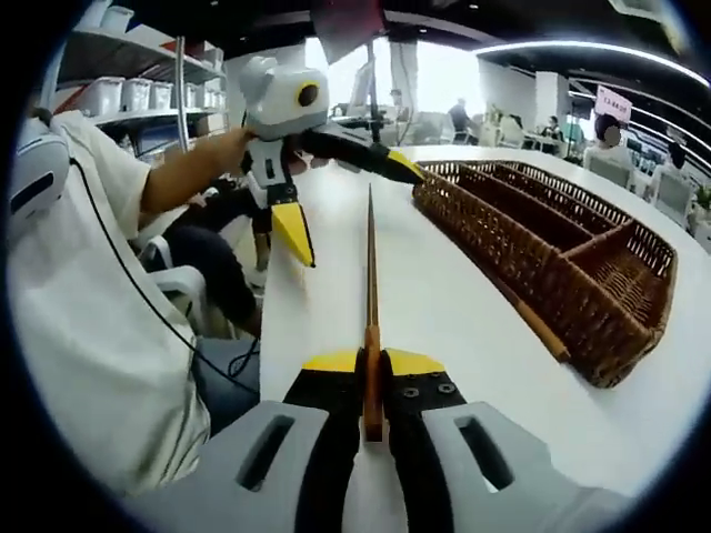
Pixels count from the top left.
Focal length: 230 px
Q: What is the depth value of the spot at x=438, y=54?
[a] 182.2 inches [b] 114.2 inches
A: b
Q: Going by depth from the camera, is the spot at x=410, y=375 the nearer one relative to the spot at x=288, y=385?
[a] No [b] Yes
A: b
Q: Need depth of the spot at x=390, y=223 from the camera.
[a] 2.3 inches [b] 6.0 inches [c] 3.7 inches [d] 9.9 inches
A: d
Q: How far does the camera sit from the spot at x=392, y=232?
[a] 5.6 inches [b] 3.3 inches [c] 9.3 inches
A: c
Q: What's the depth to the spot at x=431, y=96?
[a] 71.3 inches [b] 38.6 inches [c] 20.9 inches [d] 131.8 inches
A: d
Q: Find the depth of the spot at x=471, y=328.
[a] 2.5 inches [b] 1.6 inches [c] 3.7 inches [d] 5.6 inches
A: d
